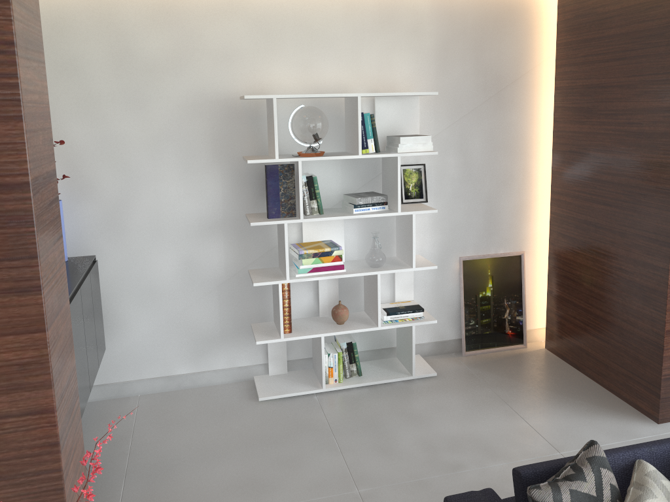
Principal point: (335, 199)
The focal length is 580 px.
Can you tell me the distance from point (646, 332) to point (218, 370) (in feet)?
8.32

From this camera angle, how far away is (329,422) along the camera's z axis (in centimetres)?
323

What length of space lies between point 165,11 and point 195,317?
184 centimetres

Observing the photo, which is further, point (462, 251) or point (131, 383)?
point (462, 251)

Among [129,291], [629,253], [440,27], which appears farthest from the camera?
[440,27]

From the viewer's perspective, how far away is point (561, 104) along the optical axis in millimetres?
3781

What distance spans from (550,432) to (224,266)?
2.09 m

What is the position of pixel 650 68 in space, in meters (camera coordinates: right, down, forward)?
(1.66, -0.69, 3.04)

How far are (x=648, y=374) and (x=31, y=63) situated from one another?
11.4 feet

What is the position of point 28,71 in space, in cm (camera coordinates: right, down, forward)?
(-30, -13, 57)

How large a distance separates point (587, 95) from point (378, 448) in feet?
7.85

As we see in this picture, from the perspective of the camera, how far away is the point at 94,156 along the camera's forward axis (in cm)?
333

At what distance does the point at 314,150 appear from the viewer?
3.40 metres

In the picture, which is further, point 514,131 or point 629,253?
point 514,131

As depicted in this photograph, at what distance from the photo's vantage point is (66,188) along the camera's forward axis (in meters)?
3.32

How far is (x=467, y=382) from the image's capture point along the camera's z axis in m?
3.66

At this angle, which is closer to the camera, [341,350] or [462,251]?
[341,350]

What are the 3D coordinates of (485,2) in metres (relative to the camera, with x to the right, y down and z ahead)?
(0.98, -1.28, 3.77)

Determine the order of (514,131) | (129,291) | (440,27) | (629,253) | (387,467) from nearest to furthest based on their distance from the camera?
(387,467), (629,253), (129,291), (440,27), (514,131)

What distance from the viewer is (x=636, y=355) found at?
129 inches

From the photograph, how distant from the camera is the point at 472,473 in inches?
109

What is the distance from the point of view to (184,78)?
11.1ft

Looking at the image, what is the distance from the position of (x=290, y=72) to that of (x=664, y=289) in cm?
241
